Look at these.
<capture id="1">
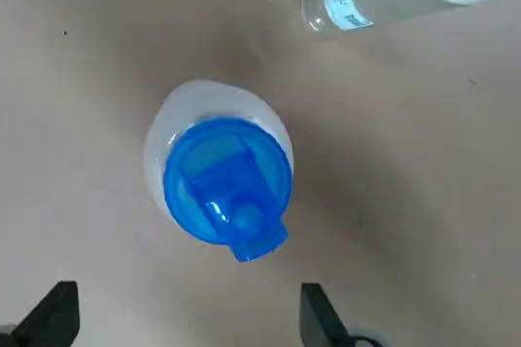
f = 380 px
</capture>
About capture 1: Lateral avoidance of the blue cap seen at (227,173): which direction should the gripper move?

left

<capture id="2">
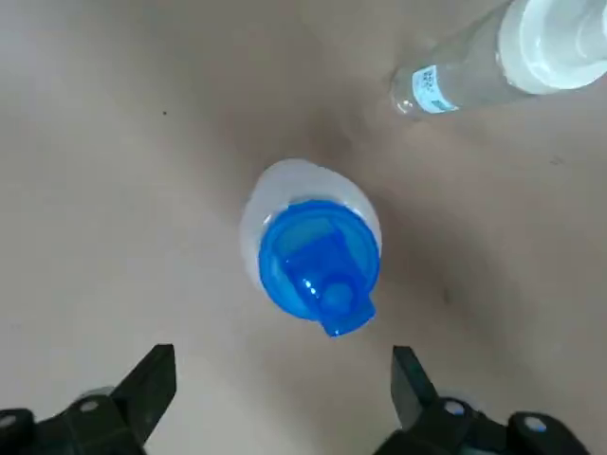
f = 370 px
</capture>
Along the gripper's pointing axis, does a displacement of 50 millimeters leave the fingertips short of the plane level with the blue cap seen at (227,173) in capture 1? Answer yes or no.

no

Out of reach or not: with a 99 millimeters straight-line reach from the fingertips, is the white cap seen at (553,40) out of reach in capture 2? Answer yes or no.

yes

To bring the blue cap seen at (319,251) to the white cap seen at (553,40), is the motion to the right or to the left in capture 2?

right

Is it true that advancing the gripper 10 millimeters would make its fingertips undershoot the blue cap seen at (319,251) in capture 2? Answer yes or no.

yes

